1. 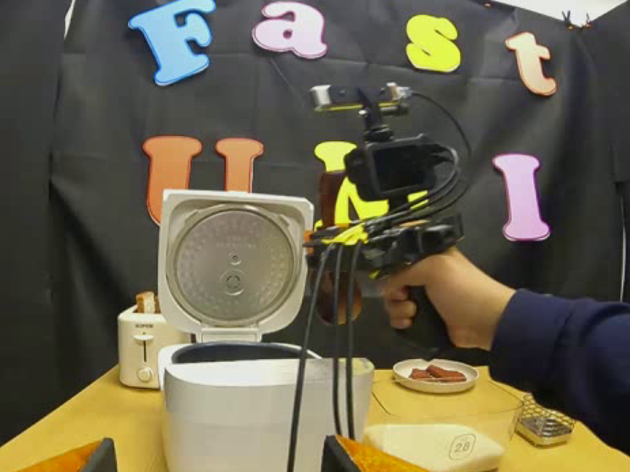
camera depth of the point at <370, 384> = 0.422 m
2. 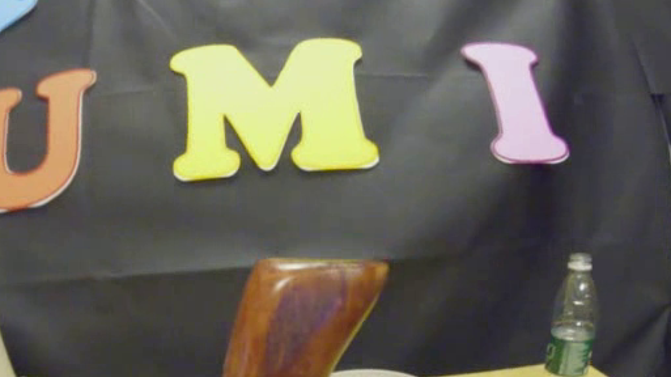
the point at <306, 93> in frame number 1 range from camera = 1.183 m
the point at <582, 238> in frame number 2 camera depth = 0.773 m
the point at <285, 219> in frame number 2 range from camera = 0.692 m
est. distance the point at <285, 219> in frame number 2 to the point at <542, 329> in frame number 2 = 0.571 m
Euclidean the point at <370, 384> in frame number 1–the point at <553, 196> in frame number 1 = 1.123 m
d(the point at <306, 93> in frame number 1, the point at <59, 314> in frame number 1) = 0.979 m
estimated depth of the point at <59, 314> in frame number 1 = 0.979 m
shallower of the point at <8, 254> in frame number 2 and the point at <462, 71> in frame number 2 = The point at <8, 254> in frame number 2
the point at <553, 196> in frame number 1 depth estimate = 1.235 m
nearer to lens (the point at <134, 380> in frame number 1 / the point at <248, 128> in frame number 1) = The point at <134, 380> in frame number 1
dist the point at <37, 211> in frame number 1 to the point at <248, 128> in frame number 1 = 0.617 m
